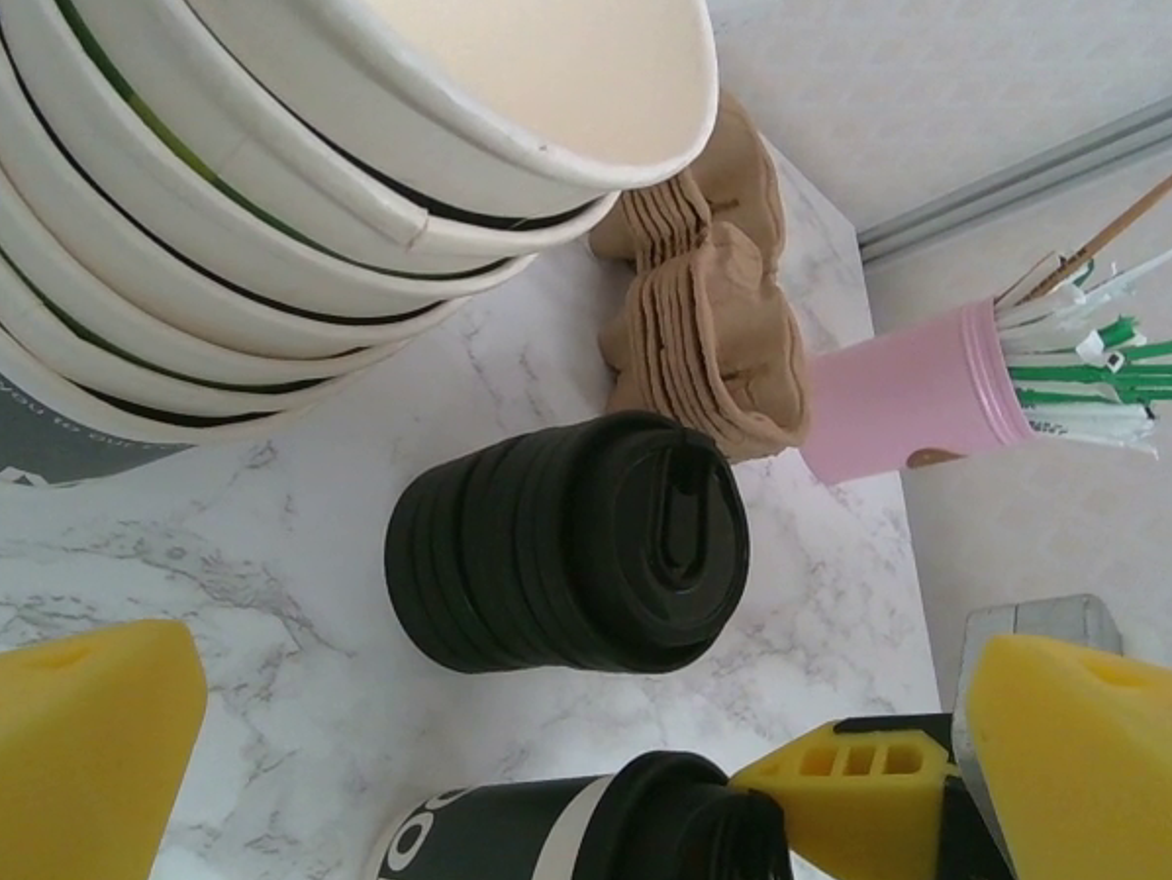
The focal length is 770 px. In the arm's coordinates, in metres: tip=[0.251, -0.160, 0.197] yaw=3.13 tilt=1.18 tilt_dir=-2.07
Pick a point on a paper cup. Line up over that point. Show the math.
Paper cup: pixel (610, 34)
Spot straight below the gripper: (76, 724)
Error right in the picture: about -0.009 m, ignoring height (the point only appears right of the landing spot because of the viewpoint)
Error up in the picture: about 0.097 m
Picture right, in the arm's axes = (cos(yaw), sin(yaw)) = (cos(3.13), sin(3.13)) = (-1.000, 0.012)
Picture up, in the arm's axes = (-sin(yaw), cos(yaw)) = (-0.012, -1.000)
Move = error right * picture right + error up * picture up = -0.009 * (-1.000, 0.012) + 0.097 * (-0.012, -1.000) = (0.008, -0.097) m
Goal = tip + move = (0.251, -0.160) + (0.008, -0.097) = (0.259, -0.257) m
Distance to move = sqrt(0.008^2 + (-0.097)^2) = 0.097 m
Already lined up (within 0.02 m)? 0.097 >= 0.02, so no
